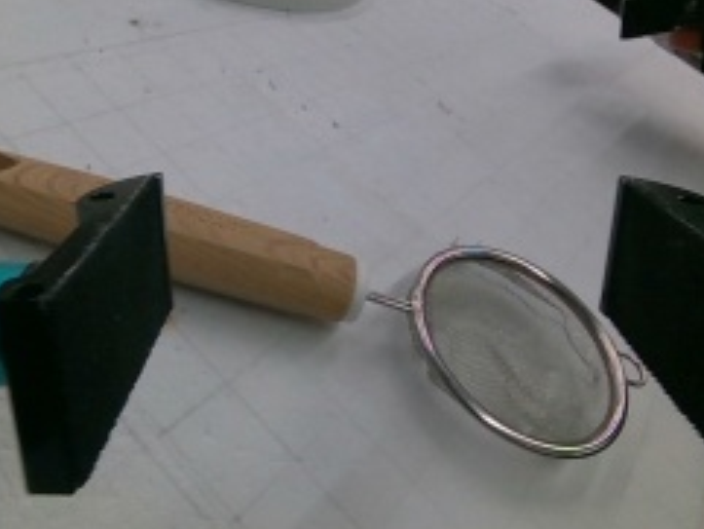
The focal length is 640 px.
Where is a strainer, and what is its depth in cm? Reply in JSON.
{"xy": [521, 355], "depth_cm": 20.4}
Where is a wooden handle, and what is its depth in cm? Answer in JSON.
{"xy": [246, 261], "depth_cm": 16.1}
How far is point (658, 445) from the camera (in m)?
0.20
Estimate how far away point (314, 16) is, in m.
0.32
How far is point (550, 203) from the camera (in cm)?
28.5
